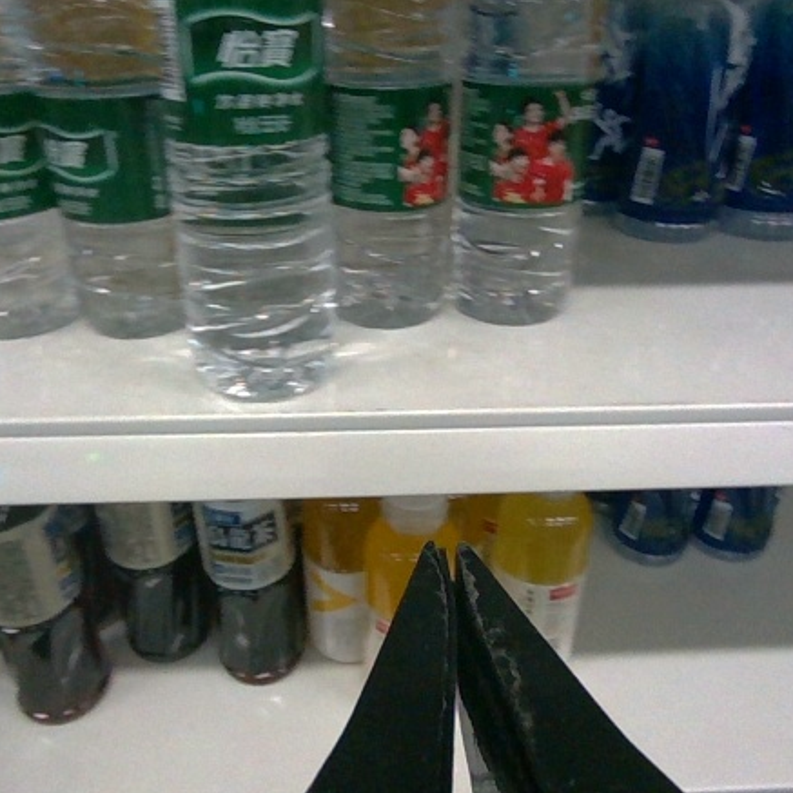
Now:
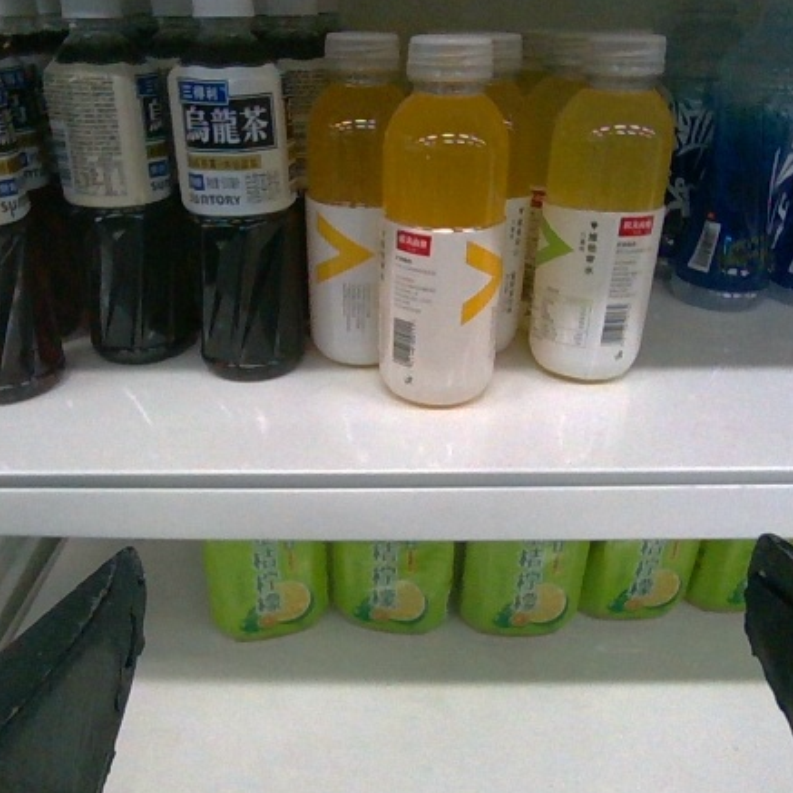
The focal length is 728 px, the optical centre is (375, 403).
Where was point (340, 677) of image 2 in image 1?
out of view
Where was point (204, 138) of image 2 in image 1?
[223, 544]
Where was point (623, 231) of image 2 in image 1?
[552, 597]
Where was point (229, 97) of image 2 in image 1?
[242, 521]
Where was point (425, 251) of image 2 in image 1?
hidden
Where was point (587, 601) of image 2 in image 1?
hidden
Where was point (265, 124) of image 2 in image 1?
[271, 529]
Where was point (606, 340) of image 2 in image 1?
hidden
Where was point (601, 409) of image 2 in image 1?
hidden
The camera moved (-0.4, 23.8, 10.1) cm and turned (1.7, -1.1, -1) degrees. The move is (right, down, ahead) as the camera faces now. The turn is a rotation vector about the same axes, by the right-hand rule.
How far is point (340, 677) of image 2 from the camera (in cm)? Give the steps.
In image 1: out of view, so can't triangulate
Estimated depth ≈ 56.5 cm
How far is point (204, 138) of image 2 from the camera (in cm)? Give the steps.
In image 1: (223, 544)
Lens distortion: small
With the camera's turn undone = (223, 544) rotated by (-1.7, 1.1, 1) degrees = (234, 563)
Disparity in y = 563 − 138 = 425 px
Pixels from centre = 563 − 403 = 160 px
Depth = (focal length × move down − pixels from centre × move ahead) / disparity = (728 × 23.8 − 160 × 10.1) / 425 = (17326.4 − 1616) / 425 = 15710.4 / 425 = 37.0 cm
